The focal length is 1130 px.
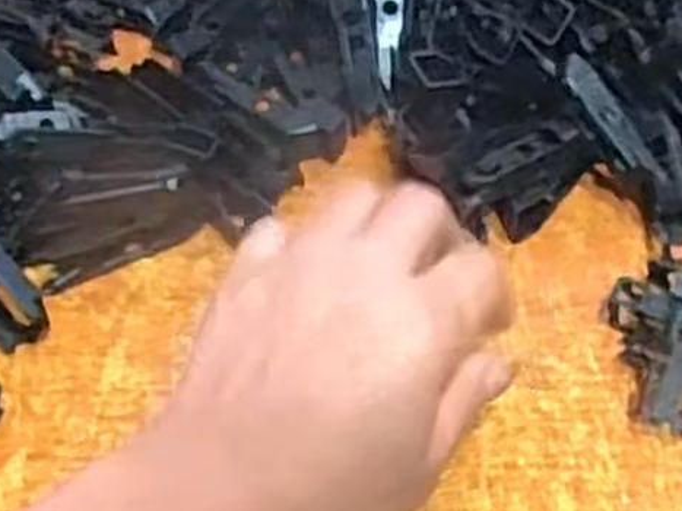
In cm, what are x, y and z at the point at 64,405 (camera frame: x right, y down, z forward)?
(-9.6, 5.2, 40.2)

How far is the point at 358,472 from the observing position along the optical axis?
0.306 metres

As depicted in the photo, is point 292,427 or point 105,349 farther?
point 105,349

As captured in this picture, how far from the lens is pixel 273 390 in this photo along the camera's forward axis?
0.309 meters

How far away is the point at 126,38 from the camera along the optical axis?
554 millimetres

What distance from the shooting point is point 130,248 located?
0.453 metres

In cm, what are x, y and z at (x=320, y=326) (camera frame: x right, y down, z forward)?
(-0.6, 2.0, 31.9)

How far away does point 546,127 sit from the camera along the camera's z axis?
0.457 meters

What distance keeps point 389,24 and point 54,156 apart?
158mm

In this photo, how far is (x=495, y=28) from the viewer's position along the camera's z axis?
1.605ft

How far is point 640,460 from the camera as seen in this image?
0.378m

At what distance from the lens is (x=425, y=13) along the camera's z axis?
0.491m

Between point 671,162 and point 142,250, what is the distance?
0.700 feet

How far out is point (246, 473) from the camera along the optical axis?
0.968 feet

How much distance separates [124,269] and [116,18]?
17.1 centimetres

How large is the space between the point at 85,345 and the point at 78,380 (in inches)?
0.64

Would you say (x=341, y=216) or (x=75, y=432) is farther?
(x=75, y=432)

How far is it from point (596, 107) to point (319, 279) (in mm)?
182

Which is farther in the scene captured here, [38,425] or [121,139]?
[121,139]

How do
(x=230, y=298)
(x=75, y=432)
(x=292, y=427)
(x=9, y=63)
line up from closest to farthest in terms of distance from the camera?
(x=292, y=427), (x=230, y=298), (x=75, y=432), (x=9, y=63)

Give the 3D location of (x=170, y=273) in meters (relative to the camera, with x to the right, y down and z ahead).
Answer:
(-0.066, 0.007, 0.444)

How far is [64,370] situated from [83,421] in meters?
0.025

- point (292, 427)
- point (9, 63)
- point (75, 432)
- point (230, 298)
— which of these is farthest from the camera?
point (9, 63)
